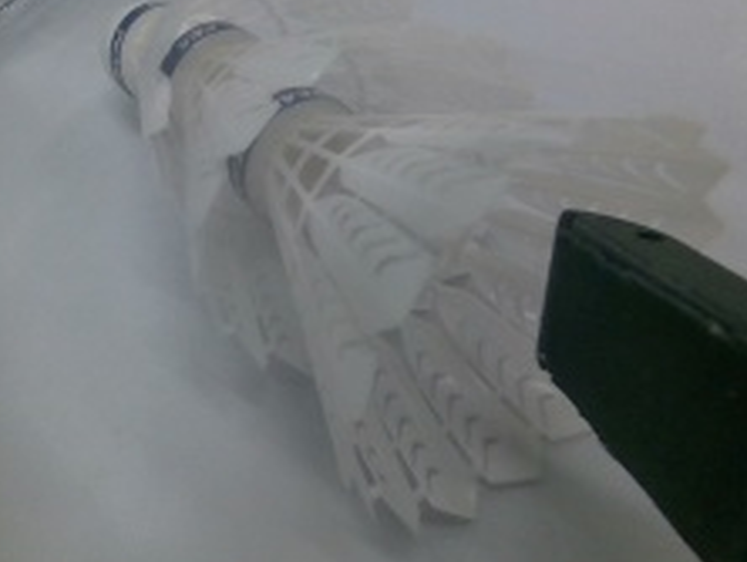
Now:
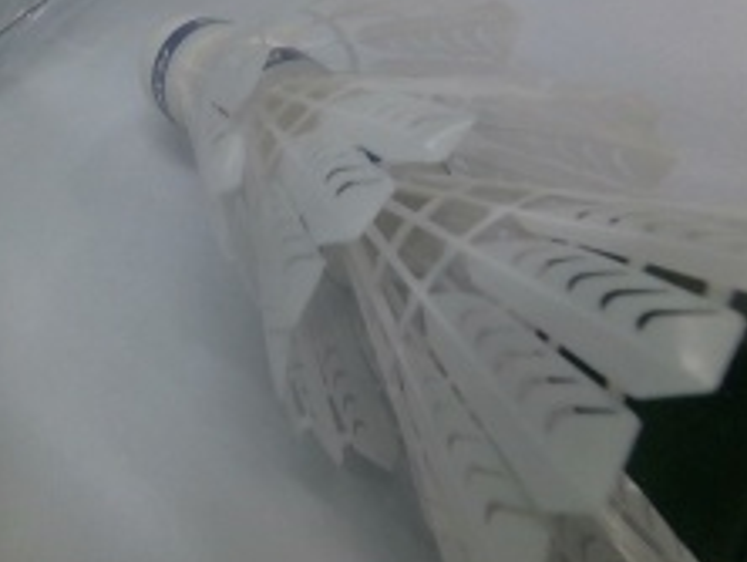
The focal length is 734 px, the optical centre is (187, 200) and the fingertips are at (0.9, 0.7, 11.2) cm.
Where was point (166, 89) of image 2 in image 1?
[121, 64]
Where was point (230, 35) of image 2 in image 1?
[171, 11]
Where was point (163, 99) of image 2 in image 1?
[119, 73]
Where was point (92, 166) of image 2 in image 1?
[62, 141]
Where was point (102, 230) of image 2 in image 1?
[70, 196]
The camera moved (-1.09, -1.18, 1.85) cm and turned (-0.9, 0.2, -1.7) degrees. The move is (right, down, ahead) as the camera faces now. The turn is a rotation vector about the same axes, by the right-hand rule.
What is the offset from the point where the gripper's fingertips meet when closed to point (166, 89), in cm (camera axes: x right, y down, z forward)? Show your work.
In image 1: (121, 64)
Lens distortion: small
Without the rotation = (121, 64) rotated by (0.9, -0.2, 1.7) degrees = (122, 50)
Shift in x = 122 - 166 = -44 px
Pixels from centre = 122 - 187 = -65 px
Depth = (focal length * move right - pixels from centre * move ahead) / shift = (734 * (-1.09) - (-65) * 1.85) / (-44) = (-800.06 - (-120.25)) / (-44) = -679.81 / (-44) = 15.5 cm
Right of the camera = (x - centre x) * depth / focal length = (166 - 187) * 15.5 / 734 = -0.4 cm
Down from the camera = (y - centre y) * depth / focal length = (89 - 200) * 15.5 / 734 = -2.3 cm
Offset = (right, down, depth) - fingertips = (-0.4, -2.3, 15.5) - (0.9, 0.7, 11.2) = (-1.3, -3.0, 4.3) cm
Is that point where the fingertips would close? no
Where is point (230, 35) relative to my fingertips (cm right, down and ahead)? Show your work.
In image 1: (171, 11)
Lens distortion: small
Without the rotation = (171, 11) rotated by (0.9, -0.2, 1.7) degrees = (174, -2)
Shift in x = 174 - 230 = -56 px
Pixels from centre = 174 - 187 = -13 px
Depth = (focal length * move right - pixels from centre * move ahead) / shift = (734 * (-1.09) - (-13) * 1.85) / (-56) = (-800.06 - (-24.05)) / (-56) = -776.01 / (-56) = 13.9 cm
Right of the camera = (x - centre x) * depth / focal length = (230 - 187) * 13.9 / 734 = 0.8 cm
Down from the camera = (y - centre y) * depth / focal length = (35 - 200) * 13.9 / 734 = -3.1 cm
Offset = (right, down, depth) - fingertips = (0.8, -3.1, 13.9) - (0.9, 0.7, 11.2) = (-0.1, -3.8, 2.7) cm
Is that point where the fingertips would close? no
